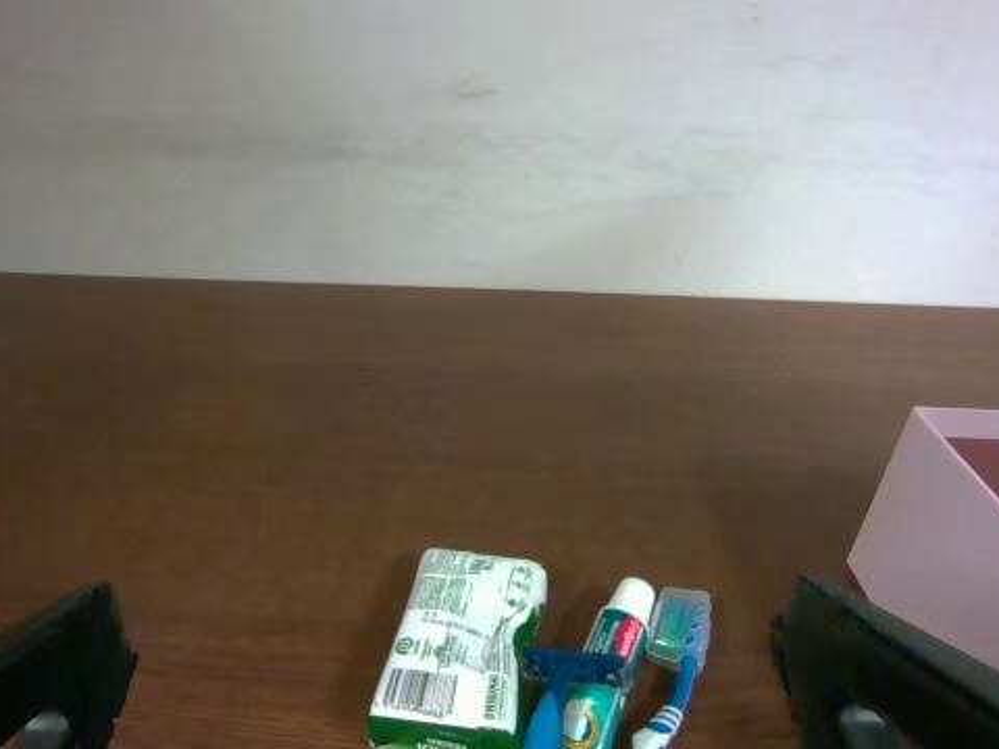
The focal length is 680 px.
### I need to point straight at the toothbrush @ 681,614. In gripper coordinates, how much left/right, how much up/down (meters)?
right by 0.096 m, down by 0.146 m

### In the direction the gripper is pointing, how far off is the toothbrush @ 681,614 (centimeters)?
14.3 cm

